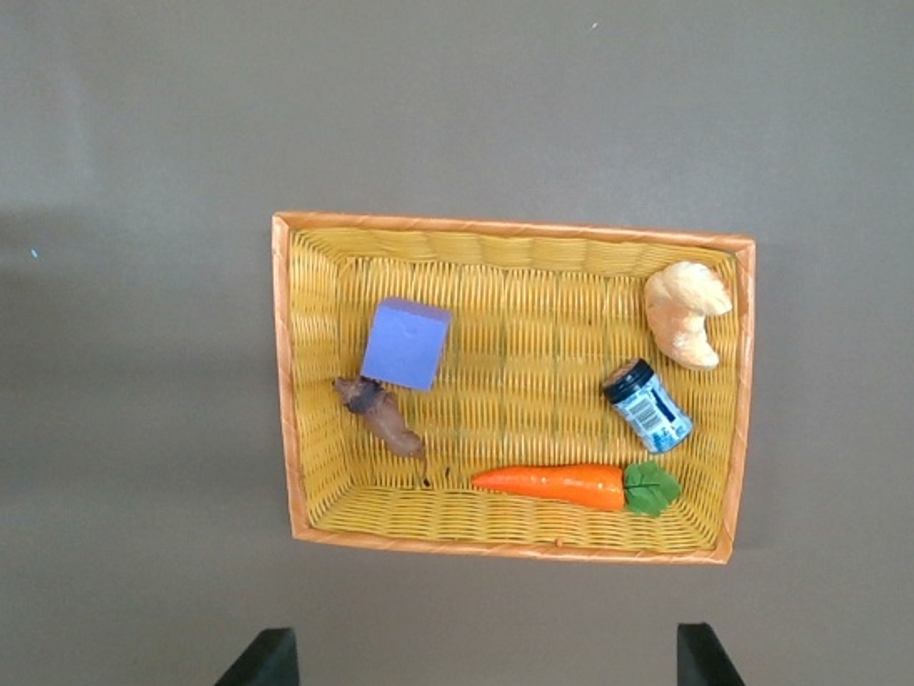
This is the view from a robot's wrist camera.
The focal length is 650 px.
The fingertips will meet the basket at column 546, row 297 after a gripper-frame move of 2.7 cm right, 10.2 cm up and 43.5 cm forward.
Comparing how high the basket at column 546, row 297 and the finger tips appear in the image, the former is higher.
